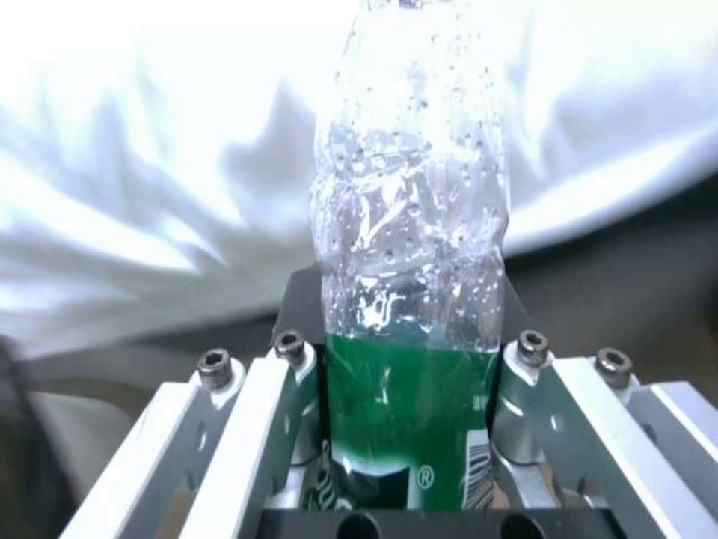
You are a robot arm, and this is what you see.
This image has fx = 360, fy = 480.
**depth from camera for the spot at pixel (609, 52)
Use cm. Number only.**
21.1

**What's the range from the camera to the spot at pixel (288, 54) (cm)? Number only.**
21.0

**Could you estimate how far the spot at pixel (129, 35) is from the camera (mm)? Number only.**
206

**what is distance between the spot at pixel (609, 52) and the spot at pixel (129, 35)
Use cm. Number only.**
28.0

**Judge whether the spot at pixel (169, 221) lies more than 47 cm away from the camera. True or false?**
false

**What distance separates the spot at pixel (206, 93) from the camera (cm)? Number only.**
21.7

